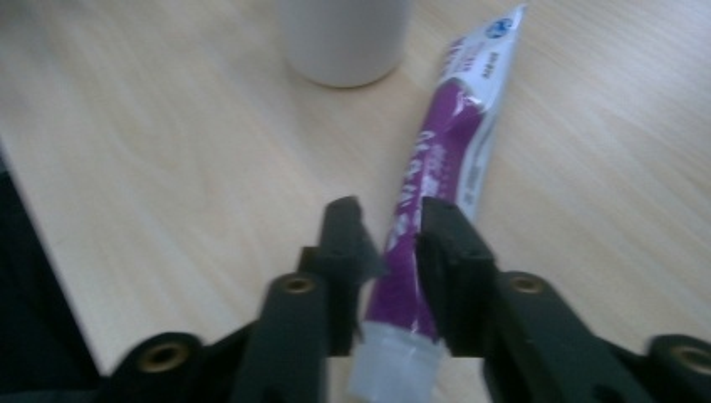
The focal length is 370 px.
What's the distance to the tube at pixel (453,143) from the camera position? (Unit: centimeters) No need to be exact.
15
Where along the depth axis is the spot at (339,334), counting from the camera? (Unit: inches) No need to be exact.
3
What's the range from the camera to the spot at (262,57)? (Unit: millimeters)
210
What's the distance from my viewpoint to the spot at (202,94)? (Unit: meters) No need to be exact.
0.20
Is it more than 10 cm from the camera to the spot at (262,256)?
Yep
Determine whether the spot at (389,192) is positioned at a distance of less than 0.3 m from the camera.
Yep
